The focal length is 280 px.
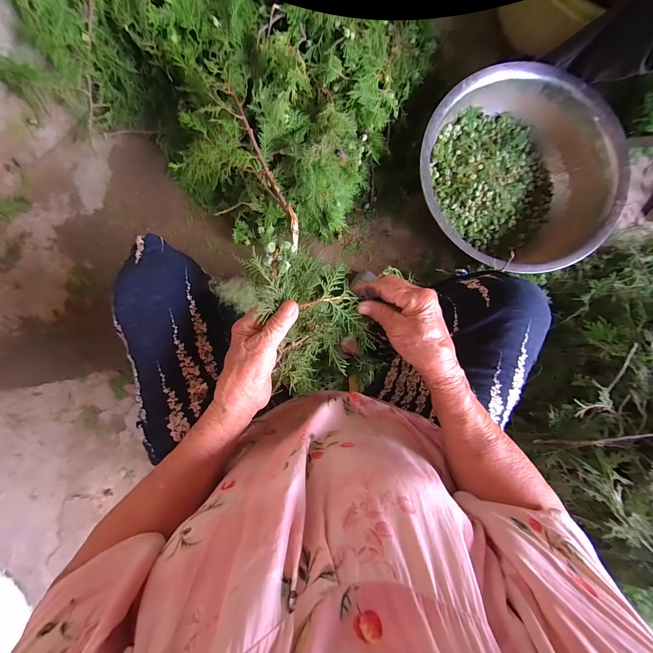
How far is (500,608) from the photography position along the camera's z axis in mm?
177

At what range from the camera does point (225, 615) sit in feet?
0.50

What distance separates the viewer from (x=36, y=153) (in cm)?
68.6

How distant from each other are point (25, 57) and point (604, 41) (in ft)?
3.73

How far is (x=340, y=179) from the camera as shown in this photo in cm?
64.2

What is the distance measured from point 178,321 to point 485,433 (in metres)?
0.35

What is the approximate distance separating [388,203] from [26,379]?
1.04 meters

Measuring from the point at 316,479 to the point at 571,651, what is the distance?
17.9 centimetres

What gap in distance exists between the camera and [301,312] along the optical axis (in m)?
0.30

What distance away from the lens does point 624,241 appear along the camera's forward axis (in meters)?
0.72

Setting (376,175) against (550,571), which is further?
(376,175)

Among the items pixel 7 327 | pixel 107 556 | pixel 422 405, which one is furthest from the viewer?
pixel 7 327

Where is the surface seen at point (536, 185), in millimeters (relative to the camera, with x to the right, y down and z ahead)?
(553, -369, 742)

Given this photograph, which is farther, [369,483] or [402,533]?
[369,483]

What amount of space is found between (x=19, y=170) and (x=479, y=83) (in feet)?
3.56

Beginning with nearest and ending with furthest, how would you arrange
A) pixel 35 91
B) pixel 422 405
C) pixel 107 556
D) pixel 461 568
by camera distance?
pixel 461 568 < pixel 107 556 < pixel 422 405 < pixel 35 91

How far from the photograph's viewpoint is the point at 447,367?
0.28 m

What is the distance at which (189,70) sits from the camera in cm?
54.2

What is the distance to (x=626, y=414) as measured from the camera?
0.48 metres

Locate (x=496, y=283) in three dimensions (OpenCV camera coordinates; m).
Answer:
(0.227, -0.057, 0.378)

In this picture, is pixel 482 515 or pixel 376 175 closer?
pixel 482 515

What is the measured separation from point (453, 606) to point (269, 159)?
0.72m

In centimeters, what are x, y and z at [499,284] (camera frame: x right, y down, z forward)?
(22.8, -5.5, 37.3)
